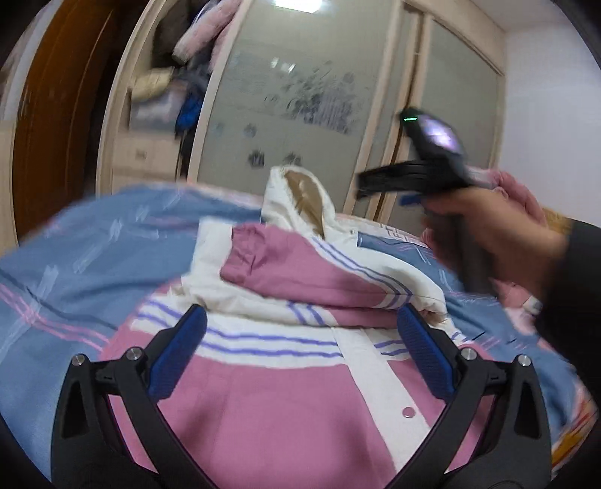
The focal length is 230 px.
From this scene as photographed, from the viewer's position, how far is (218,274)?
0.29 m

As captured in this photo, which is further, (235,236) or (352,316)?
(235,236)

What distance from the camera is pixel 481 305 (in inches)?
19.75

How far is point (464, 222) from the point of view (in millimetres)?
173

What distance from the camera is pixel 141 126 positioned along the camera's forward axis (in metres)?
0.90

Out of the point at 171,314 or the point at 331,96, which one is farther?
the point at 331,96

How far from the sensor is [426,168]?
183 mm

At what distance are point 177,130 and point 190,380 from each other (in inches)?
44.57

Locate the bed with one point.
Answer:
(75, 263)

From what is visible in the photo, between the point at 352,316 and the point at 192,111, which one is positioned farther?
the point at 192,111

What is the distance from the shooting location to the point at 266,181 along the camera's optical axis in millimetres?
1051

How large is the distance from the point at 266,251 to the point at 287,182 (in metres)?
0.39

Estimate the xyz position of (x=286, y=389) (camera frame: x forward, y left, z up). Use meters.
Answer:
(0.184, 0.013, -0.143)

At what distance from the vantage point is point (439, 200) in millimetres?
189

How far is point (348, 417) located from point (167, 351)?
179mm

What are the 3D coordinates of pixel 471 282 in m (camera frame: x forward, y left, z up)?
(0.163, -0.154, -0.040)

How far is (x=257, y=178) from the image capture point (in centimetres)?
103.9

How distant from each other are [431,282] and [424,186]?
274 mm
